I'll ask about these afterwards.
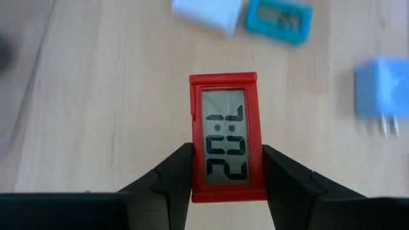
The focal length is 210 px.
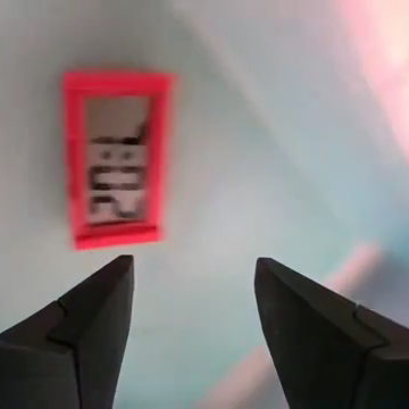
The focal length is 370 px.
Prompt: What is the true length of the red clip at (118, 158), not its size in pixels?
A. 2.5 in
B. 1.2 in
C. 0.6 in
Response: A.

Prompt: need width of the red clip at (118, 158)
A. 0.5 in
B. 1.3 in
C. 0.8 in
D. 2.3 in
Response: B.

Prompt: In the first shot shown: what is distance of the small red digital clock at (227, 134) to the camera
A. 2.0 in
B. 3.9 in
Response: B.

